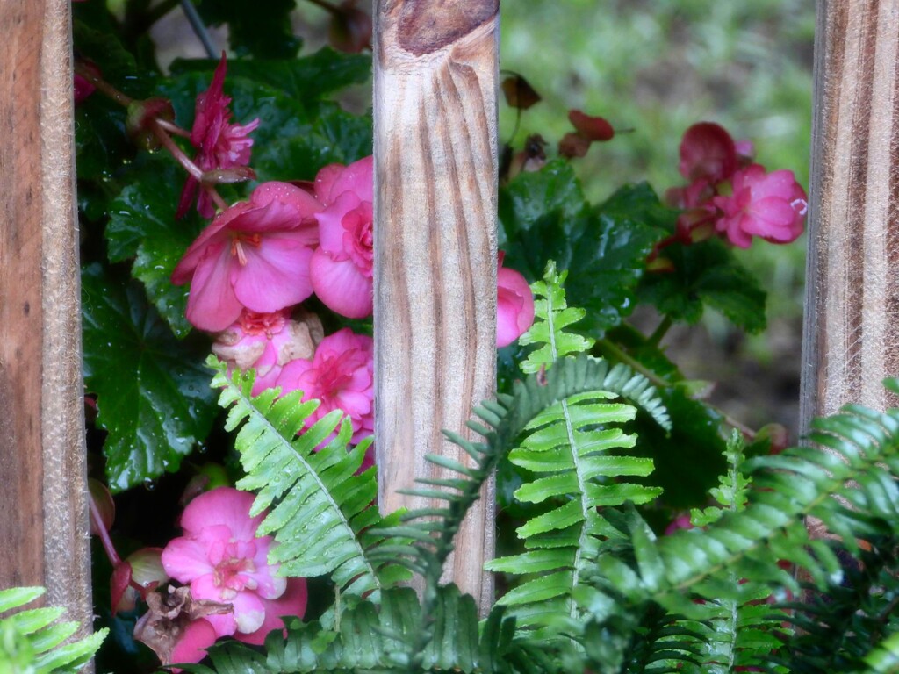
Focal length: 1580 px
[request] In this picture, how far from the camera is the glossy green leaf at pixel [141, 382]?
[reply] about 95.5 cm
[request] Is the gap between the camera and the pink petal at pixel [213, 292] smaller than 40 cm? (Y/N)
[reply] N
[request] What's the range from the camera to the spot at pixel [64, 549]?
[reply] about 83.3 cm
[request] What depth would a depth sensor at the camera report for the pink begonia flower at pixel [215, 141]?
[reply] about 91.9 cm
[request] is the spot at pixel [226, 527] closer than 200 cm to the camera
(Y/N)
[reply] Y
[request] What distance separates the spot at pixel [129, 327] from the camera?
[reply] about 98.2 cm
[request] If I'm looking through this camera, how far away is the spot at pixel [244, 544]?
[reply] about 89.6 cm
